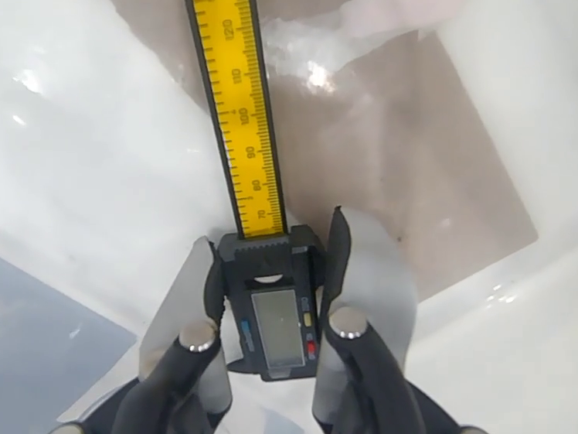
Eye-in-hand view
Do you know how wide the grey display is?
1.4cm.
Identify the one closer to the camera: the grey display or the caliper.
The caliper.
